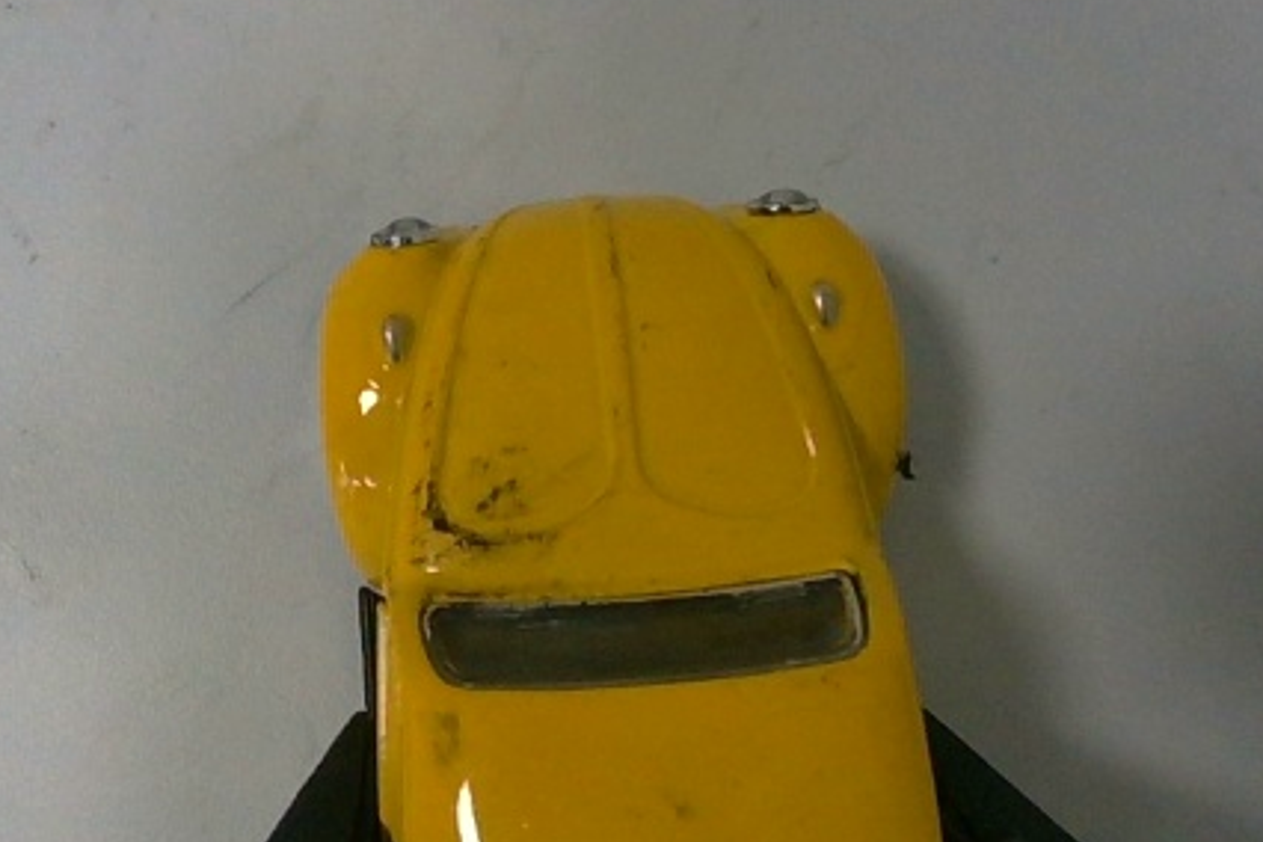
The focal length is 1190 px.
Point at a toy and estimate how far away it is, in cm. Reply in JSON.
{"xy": [635, 656], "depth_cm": 7.9}
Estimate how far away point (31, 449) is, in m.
0.12
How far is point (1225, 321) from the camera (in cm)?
11.7
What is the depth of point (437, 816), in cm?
7.5
